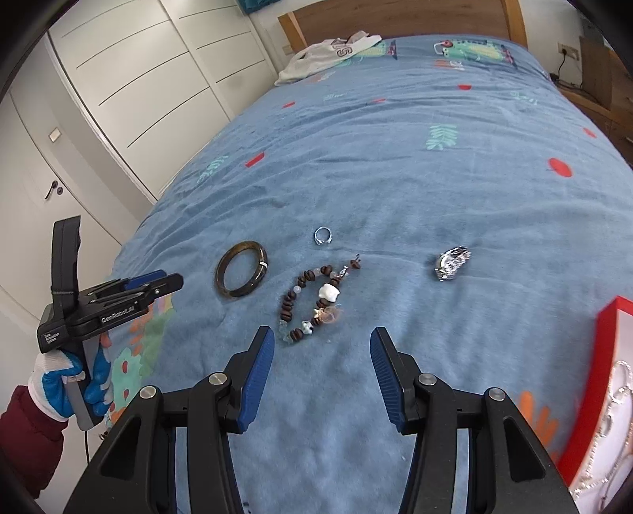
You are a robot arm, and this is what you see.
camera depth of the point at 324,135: 40.9 centimetres
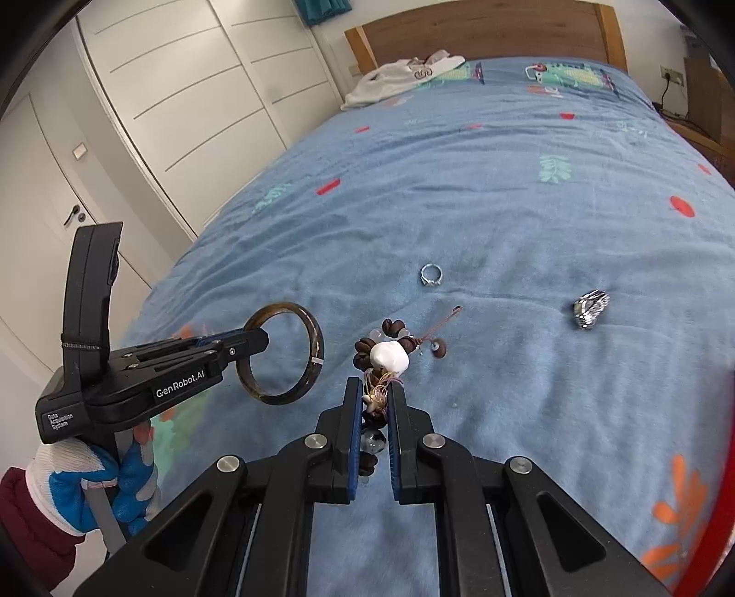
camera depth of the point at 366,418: 11.2 centimetres
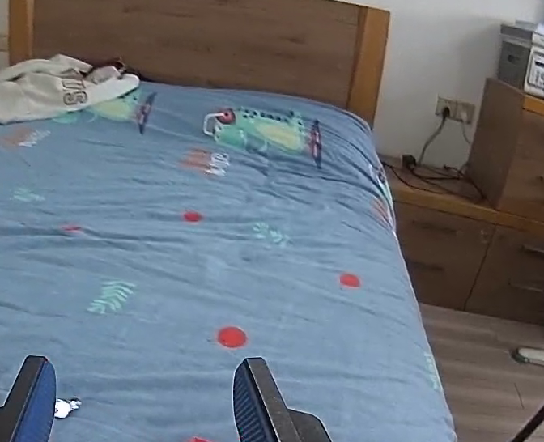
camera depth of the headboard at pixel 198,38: 184.0 centimetres
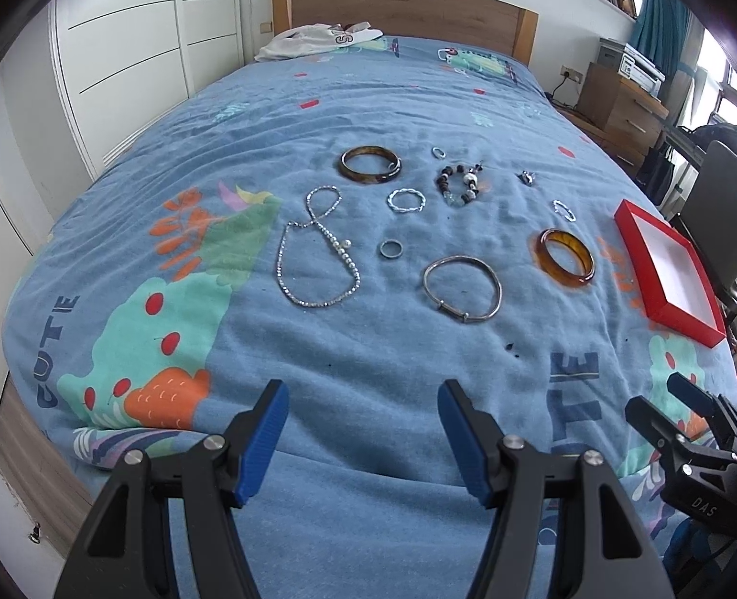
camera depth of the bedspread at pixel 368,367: 19.4 centimetres
